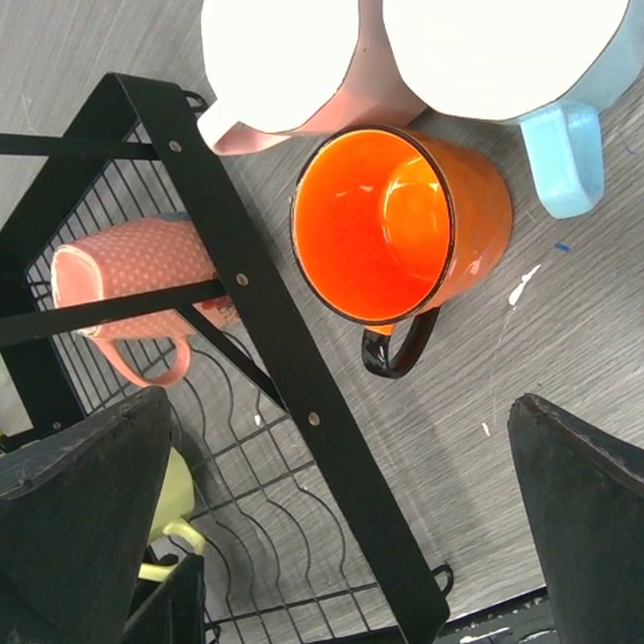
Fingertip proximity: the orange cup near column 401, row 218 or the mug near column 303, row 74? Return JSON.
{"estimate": "mug"}
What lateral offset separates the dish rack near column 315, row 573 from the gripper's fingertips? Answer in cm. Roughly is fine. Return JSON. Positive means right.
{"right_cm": -2}
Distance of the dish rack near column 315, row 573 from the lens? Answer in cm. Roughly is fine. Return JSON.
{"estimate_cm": 43}
